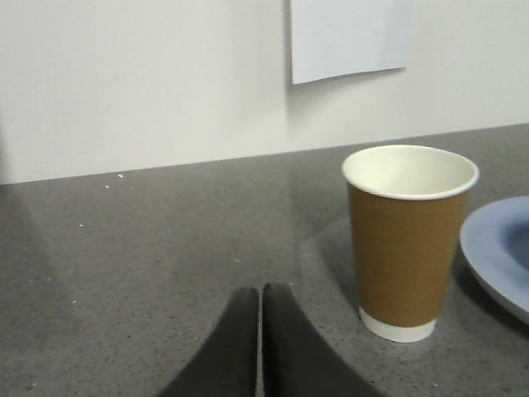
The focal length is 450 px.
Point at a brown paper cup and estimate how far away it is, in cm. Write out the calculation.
Position in the image: (409, 175)
Endpoints: (367, 325), (417, 146)
Size in pixels = √((417 - 367)² + (325 - 146)²) = 186 px
True size ≈ 14.5 cm
Distance = focal length · true size / size in pixels = 450 · 14.5 / 186 = 35.1 cm
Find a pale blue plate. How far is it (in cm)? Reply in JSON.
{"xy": [509, 264], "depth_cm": 40.8}
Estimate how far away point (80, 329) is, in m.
0.38
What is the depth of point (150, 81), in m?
0.65
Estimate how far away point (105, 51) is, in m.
0.62
